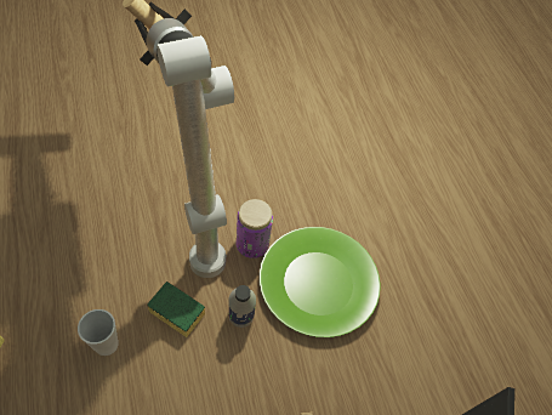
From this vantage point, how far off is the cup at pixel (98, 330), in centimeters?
107 cm
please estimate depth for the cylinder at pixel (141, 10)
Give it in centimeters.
105 cm
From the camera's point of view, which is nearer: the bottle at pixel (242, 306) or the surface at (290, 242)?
the bottle at pixel (242, 306)
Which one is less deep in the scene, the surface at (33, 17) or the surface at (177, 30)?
the surface at (177, 30)
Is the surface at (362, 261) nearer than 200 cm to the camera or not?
yes
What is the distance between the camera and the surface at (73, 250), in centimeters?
119 cm
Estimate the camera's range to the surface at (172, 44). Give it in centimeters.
79 cm
